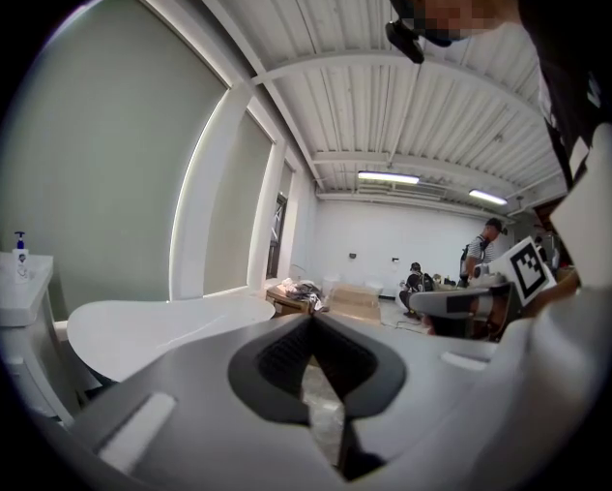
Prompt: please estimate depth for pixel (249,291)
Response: 1.65 m

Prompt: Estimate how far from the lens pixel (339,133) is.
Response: 1.89 m

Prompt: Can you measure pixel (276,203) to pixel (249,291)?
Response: 1.62 m

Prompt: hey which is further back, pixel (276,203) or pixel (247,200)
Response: Pixel (276,203)

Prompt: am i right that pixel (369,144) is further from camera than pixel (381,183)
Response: No

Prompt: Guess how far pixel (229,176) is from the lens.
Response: 1.30 m

